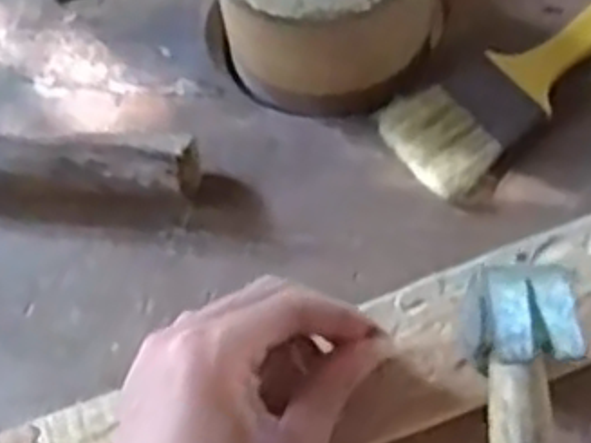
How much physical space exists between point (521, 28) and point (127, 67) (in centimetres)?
19.9

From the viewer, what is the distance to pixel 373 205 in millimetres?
492

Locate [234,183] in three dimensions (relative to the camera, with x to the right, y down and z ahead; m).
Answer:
(-0.029, -0.018, 0.506)

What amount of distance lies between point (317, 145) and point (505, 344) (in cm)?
20.5

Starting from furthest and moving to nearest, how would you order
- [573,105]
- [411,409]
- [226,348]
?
[573,105]
[411,409]
[226,348]

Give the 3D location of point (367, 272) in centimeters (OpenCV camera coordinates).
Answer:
(3.3, 2.3, 47.5)

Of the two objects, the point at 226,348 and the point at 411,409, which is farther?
the point at 411,409

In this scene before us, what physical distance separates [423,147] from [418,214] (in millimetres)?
31

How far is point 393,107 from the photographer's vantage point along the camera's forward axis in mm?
503

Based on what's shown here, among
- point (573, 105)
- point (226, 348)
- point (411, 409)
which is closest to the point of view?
point (226, 348)

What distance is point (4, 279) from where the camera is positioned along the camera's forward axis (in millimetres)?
491

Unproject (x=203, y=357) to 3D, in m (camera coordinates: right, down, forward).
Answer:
(-0.033, 0.049, 0.379)

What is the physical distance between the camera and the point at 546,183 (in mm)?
488

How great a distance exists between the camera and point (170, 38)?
54.7 centimetres

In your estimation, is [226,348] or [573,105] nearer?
[226,348]

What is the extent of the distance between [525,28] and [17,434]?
311mm

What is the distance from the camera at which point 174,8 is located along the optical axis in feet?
1.825

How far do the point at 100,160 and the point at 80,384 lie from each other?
0.329 feet

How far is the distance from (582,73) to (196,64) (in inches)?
7.50

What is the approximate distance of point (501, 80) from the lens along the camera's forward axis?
50.8 centimetres

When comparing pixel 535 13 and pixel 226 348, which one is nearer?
pixel 226 348

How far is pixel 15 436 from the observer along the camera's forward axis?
17.50 inches

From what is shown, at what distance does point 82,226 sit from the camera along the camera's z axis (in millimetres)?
495
